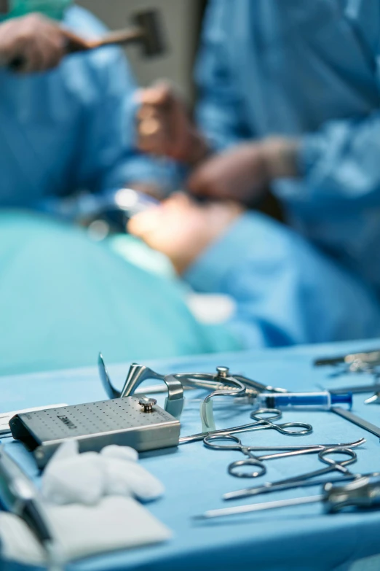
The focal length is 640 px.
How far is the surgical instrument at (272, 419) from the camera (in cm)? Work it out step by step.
Endpoints: (243, 425), (312, 431)
Actual size ≈ 7.0 cm
Apparent size = √((312 - 243)² + (431 - 425)²) = 69 px
Distance = focal length · actual size / apparent size = 640 · 7.0 / 69 = 64.9 cm
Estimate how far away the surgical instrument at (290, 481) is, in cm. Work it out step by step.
Endpoints: (222, 498), (355, 475)
Actual size ≈ 10.9 cm
Apparent size = √((355 - 222)² + (498 - 475)²) = 135 px
Distance = focal length · actual size / apparent size = 640 · 10.9 / 135 = 51.7 cm
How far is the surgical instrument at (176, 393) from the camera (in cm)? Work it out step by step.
Endpoints: (100, 377), (257, 393)
Actual size ≈ 17.1 cm
Apparent size = √((257 - 100)² + (393 - 377)²) = 158 px
Distance = focal length · actual size / apparent size = 640 · 17.1 / 158 = 69.3 cm
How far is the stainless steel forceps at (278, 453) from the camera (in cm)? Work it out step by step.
Endpoints: (206, 436), (330, 447)
Actual size ≈ 11.1 cm
Apparent size = √((330 - 206)² + (447 - 436)²) = 124 px
Distance = focal length · actual size / apparent size = 640 · 11.1 / 124 = 57.3 cm
